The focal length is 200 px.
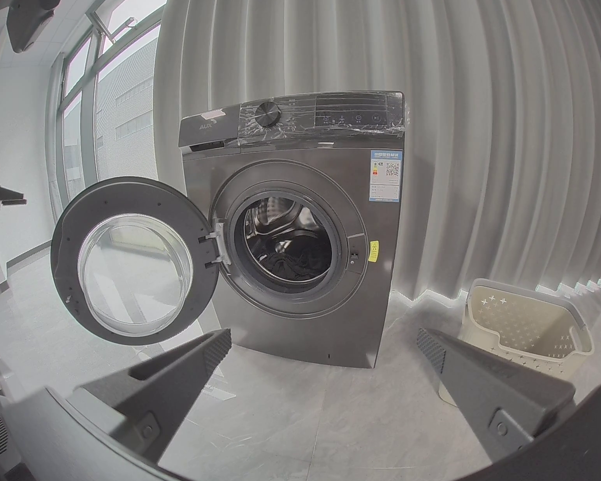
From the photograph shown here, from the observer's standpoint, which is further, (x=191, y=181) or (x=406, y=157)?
(x=406, y=157)

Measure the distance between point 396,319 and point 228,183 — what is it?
88.3 cm

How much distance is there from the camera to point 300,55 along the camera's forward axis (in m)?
0.685

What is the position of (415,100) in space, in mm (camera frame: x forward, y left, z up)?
(645, -469, 587)

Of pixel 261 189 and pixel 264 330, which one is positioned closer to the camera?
pixel 261 189

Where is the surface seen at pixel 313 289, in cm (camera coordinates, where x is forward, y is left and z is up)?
(55.8, -3.4, -13.6)

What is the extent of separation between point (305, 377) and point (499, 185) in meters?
1.143

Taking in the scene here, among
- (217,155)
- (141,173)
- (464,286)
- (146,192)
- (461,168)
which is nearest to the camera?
(146,192)

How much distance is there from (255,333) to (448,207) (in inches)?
38.65

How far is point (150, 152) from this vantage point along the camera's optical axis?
4.181ft

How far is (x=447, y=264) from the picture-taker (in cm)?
85.8

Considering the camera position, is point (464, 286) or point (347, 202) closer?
point (347, 202)

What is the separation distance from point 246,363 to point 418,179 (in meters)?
1.023

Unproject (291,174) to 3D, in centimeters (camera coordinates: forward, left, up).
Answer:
(45.0, 2.2, 15.1)

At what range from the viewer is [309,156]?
1.372ft

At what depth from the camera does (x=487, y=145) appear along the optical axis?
0.568 metres

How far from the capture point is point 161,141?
98.9cm

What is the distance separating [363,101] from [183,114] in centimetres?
99.3

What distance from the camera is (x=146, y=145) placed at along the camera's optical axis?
1.263 metres

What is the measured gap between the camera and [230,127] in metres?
0.439

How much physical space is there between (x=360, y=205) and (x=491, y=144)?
760 mm

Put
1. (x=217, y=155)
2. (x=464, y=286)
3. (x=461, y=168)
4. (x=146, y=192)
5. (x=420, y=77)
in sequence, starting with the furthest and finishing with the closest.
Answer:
1. (x=464, y=286)
2. (x=461, y=168)
3. (x=420, y=77)
4. (x=217, y=155)
5. (x=146, y=192)

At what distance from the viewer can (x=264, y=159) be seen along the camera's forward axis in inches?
17.77
